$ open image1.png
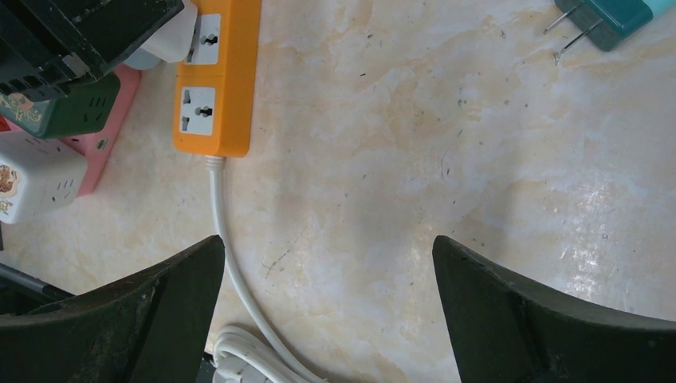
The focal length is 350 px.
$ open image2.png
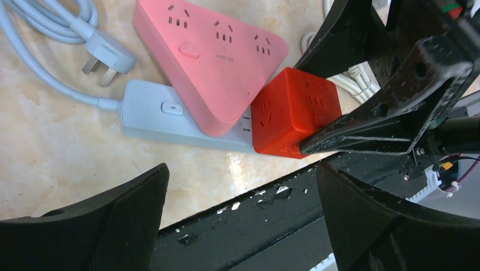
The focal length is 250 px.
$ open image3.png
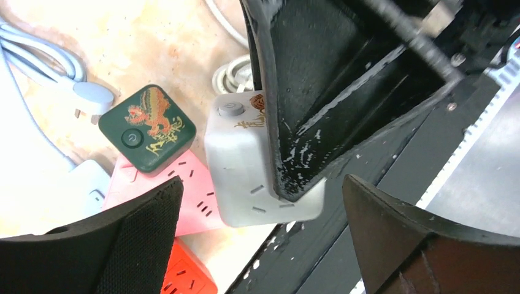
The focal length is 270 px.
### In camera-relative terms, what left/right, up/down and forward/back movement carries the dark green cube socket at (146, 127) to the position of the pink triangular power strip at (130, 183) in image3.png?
Left by 3.3 cm, down by 4.9 cm, forward by 4.0 cm

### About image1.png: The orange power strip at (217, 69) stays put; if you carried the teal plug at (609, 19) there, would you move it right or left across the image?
Left

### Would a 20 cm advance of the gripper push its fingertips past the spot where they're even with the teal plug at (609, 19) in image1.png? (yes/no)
Yes

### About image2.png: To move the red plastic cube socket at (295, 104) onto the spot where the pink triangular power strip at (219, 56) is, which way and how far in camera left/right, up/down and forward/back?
Left by 6.1 cm, up by 4.4 cm, forward by 2.0 cm

